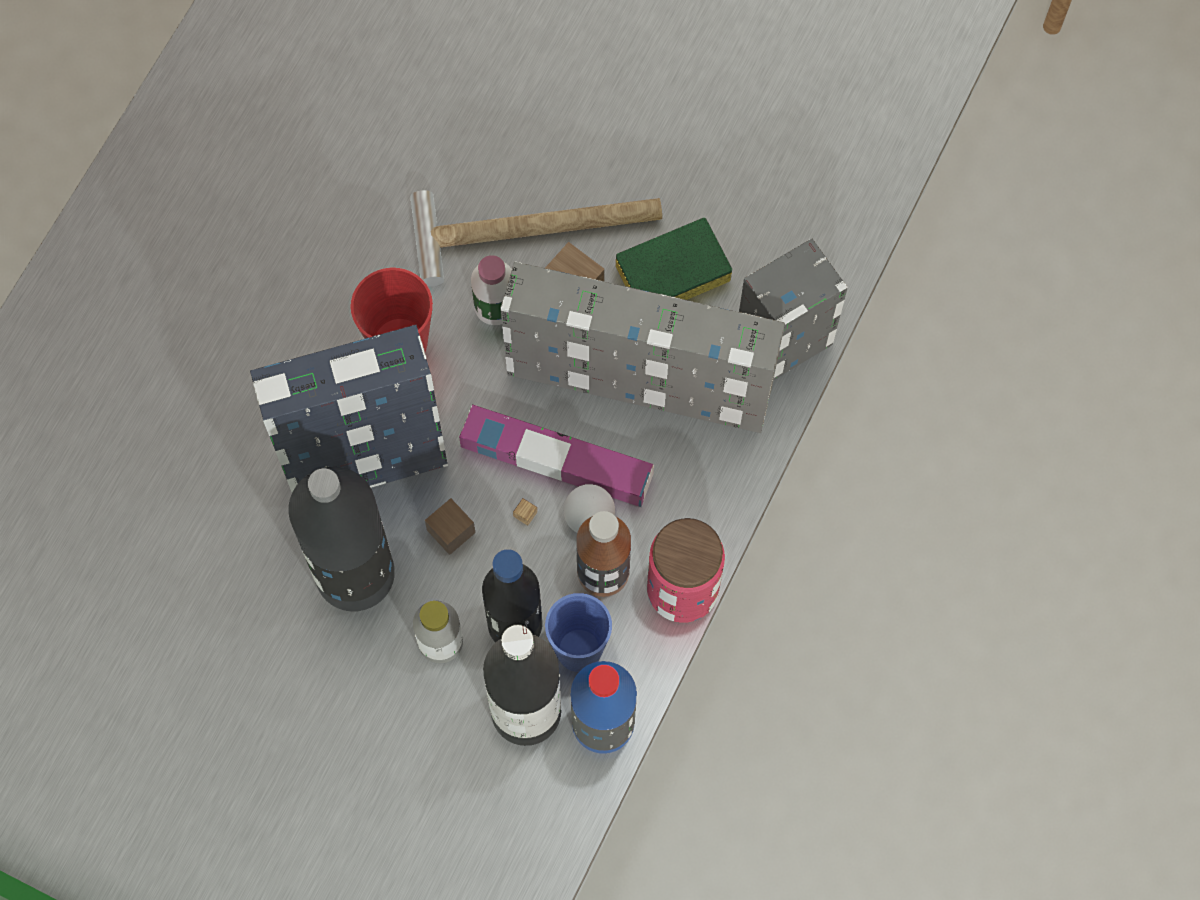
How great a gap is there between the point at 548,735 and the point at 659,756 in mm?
703

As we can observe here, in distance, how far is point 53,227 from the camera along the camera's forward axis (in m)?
2.650

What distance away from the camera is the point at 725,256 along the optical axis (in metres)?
2.605

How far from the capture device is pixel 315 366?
228.8 centimetres

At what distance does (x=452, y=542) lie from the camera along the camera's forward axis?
2.489 meters

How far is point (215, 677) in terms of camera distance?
2.472 meters

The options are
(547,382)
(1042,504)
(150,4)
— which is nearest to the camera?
(547,382)

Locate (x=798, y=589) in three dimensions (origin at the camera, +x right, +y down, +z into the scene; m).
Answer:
(0.279, 0.196, 3.201)

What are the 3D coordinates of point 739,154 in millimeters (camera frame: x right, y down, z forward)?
(164, -348, 2683)

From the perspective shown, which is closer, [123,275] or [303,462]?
[303,462]

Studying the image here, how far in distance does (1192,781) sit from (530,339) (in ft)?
4.050

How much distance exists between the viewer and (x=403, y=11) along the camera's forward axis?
2746mm

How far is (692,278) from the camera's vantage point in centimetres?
259.6

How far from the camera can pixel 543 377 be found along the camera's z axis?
256.8 cm

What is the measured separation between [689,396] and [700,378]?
0.062 m

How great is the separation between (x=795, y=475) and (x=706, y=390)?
2.615 ft

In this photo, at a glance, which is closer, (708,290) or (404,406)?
(404,406)
